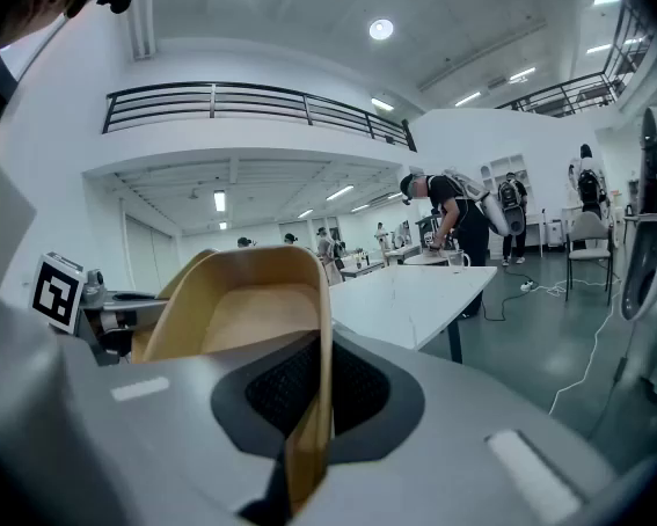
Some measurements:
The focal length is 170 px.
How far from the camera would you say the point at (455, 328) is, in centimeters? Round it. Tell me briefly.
From the lens, the point at (455, 328) is about 71 centimeters away.
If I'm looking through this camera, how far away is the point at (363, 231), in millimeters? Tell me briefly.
The point at (363, 231) appears at a camera distance of 6839 millimeters.
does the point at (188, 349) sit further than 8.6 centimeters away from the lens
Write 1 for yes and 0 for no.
1
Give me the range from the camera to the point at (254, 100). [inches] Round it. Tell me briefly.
The camera sees the point at (254, 100) at a depth of 73 inches.
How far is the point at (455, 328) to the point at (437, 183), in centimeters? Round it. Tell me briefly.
The straight-line distance between the point at (455, 328) and the point at (437, 183) is 123 centimeters.
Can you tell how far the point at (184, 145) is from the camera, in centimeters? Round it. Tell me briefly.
In this image, the depth of the point at (184, 145) is roughly 136 centimeters.
